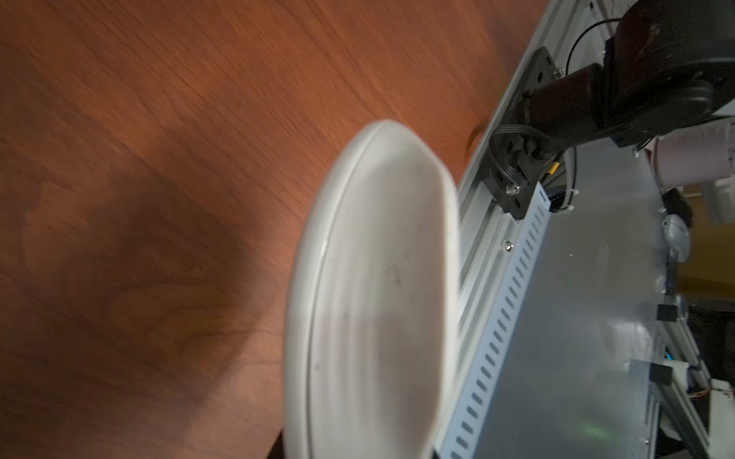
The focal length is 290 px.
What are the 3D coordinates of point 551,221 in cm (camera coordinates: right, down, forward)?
(20.9, -0.8, 33.8)

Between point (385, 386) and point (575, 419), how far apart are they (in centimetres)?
39.4

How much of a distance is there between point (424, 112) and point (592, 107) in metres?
0.149

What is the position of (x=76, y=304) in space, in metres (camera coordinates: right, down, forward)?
(-0.116, 0.028, 0.108)

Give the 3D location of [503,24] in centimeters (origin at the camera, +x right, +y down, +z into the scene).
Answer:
(14.1, -20.1, 31.1)

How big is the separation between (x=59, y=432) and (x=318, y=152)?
0.162 metres

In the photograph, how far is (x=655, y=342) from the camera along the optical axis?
522 mm

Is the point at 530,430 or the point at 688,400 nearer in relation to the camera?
the point at 530,430

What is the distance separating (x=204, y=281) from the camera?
0.135 metres

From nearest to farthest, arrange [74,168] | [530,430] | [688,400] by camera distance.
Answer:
1. [74,168]
2. [530,430]
3. [688,400]

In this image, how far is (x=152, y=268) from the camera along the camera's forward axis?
0.405 feet

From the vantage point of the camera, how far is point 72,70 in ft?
0.371

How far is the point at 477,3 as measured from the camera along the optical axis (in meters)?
0.287

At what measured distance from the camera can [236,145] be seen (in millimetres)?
148

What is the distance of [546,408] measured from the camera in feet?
1.001

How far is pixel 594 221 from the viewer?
40.8 centimetres

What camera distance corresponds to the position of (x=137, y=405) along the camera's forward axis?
117 mm

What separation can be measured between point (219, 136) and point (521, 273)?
0.288 meters

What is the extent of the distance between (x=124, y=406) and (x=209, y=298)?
5.1cm

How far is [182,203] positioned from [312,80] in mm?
101

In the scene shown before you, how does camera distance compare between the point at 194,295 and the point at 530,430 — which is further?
the point at 530,430

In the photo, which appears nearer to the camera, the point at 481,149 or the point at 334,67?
the point at 334,67

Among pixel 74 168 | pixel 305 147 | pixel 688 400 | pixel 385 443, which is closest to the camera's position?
pixel 385 443
